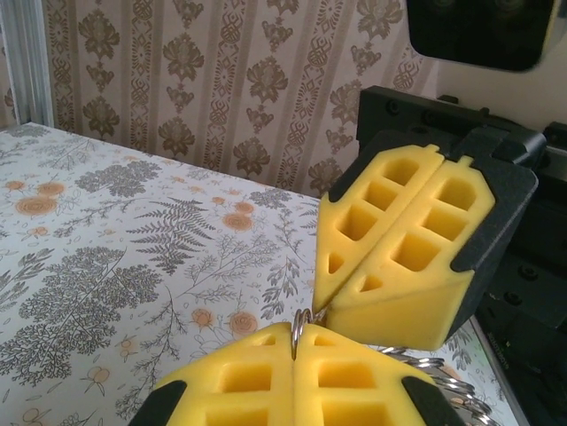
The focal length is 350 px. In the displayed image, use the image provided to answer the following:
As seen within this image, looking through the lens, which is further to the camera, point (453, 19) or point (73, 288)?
point (73, 288)

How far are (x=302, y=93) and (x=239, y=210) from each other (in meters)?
0.225

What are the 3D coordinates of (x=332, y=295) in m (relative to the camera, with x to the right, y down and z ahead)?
(0.013, 0.022, 0.095)

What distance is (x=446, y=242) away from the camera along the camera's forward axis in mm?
94

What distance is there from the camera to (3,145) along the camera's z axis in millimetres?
498

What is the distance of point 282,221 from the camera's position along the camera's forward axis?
50.4cm

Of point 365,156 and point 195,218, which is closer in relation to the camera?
point 365,156

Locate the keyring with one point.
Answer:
(296, 330)

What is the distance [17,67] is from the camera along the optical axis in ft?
1.854

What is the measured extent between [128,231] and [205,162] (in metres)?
0.272

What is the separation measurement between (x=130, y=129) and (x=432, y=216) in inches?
25.27

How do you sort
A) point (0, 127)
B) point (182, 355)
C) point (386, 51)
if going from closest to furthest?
point (182, 355)
point (386, 51)
point (0, 127)

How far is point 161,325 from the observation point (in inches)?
11.98

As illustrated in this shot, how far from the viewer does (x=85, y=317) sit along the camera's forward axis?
0.292m

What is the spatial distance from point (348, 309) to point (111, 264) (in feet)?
1.072

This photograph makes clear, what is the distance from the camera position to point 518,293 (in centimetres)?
13.2

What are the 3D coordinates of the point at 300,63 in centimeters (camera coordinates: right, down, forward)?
(2.3, -23.8, 54.6)

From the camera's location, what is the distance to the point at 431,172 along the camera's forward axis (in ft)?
0.351
